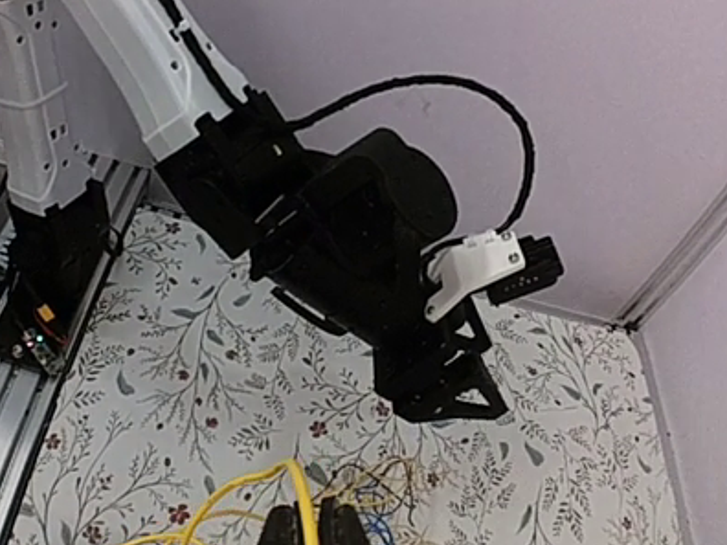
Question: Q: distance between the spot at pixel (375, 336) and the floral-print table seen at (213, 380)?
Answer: About 0.249 m apart.

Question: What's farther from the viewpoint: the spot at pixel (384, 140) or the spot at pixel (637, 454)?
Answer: The farther one is the spot at pixel (637, 454).

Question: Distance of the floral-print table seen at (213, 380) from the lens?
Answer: 0.598 m from the camera.

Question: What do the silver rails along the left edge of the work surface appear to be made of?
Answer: They appear to be made of metal.

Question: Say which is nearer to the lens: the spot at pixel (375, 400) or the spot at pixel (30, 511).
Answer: The spot at pixel (30, 511) is closer.

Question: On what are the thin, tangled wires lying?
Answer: On the floral-patterned surface

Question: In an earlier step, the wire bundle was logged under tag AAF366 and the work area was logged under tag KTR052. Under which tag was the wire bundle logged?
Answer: Tag AAF366

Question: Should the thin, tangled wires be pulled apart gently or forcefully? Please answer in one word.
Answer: Gently

